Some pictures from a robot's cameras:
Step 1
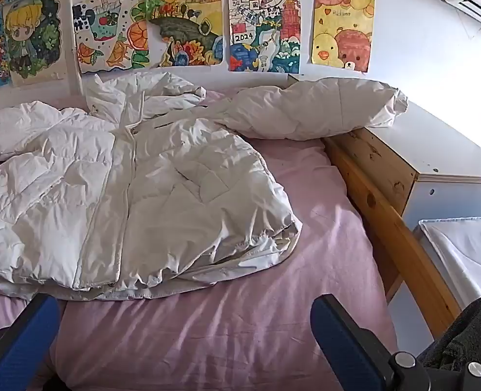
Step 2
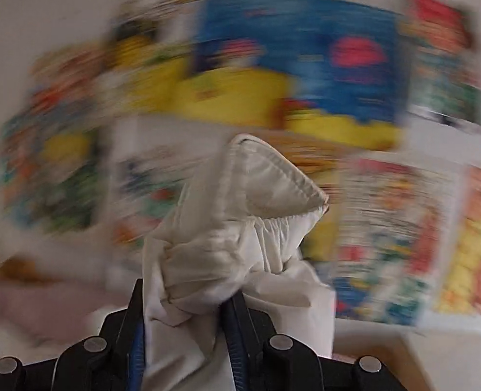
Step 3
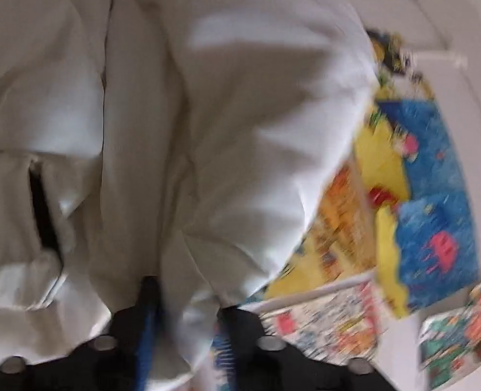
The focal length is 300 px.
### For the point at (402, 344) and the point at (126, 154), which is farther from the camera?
The point at (402, 344).

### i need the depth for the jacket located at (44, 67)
~9.9cm.

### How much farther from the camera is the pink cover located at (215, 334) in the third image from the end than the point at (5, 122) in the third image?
20.7cm.

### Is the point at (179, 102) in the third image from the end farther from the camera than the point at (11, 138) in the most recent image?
Yes.

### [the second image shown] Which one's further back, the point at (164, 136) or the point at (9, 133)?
The point at (9, 133).

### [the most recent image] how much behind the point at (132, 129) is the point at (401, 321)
~46.7cm.

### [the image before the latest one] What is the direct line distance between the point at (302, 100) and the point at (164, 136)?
~33.7cm.

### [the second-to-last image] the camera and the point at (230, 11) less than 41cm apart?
No.

